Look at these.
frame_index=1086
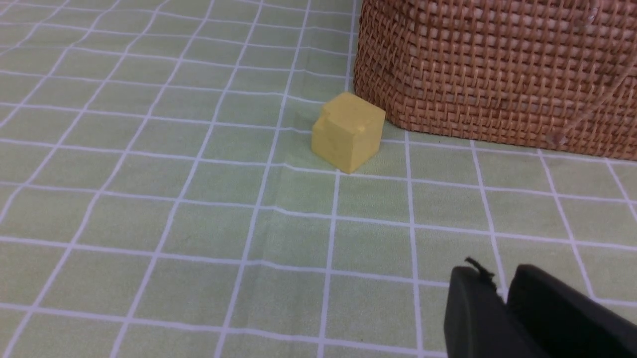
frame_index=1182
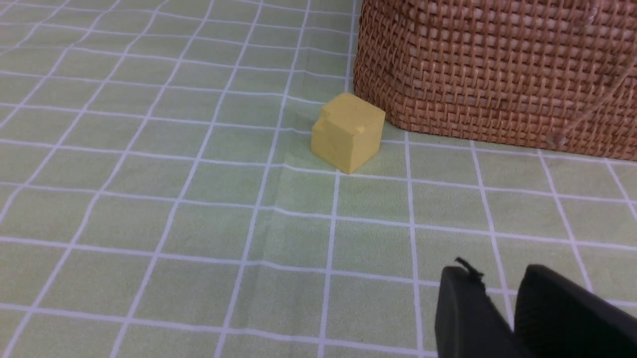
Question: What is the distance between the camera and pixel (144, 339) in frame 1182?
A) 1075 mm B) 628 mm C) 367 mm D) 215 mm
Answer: D

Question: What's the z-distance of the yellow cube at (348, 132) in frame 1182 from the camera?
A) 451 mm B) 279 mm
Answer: B

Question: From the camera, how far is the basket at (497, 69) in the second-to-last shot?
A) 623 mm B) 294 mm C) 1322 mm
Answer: B

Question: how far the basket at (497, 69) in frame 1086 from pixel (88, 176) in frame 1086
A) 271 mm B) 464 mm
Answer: A

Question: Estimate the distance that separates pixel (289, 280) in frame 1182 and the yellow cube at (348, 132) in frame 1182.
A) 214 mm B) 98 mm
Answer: B

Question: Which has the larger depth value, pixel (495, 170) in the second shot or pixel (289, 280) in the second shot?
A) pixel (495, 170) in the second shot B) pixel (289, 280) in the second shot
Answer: A

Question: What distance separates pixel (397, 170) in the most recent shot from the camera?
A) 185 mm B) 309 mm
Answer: B

